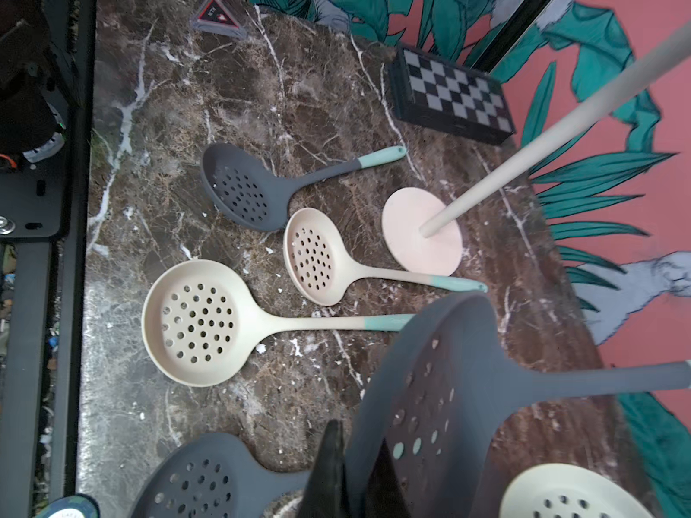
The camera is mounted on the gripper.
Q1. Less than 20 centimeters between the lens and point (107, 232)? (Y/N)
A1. N

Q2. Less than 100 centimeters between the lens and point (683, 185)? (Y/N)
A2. Y

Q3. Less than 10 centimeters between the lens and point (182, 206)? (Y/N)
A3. N

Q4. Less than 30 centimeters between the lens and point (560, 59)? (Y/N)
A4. N

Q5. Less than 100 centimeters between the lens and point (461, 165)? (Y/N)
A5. Y

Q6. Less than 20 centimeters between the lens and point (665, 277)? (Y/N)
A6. N

